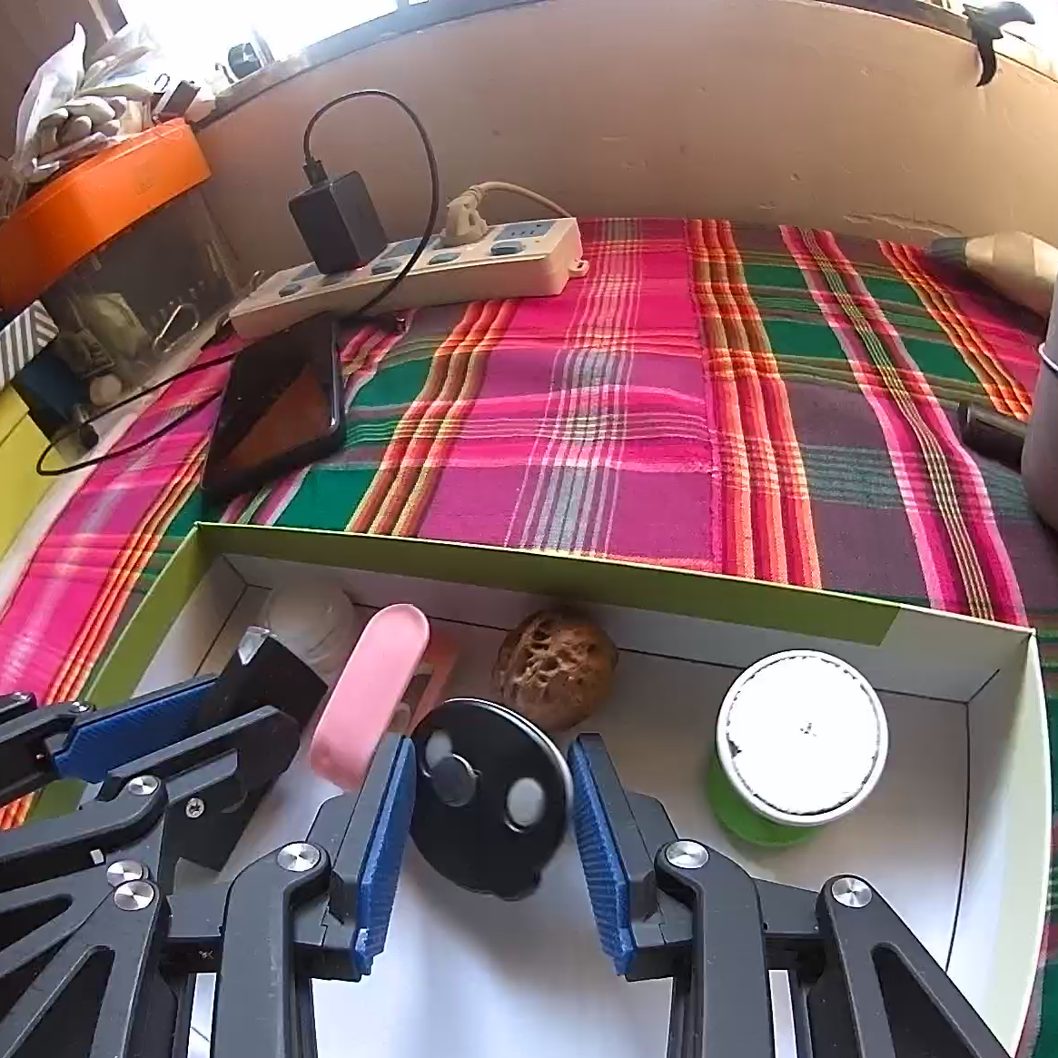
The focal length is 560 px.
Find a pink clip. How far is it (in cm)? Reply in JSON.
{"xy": [386, 657], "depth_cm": 13.0}
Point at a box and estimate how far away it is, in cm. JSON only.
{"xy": [491, 1047], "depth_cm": 9.5}
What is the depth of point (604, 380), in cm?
21.0
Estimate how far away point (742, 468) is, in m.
0.169
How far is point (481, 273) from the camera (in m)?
0.272
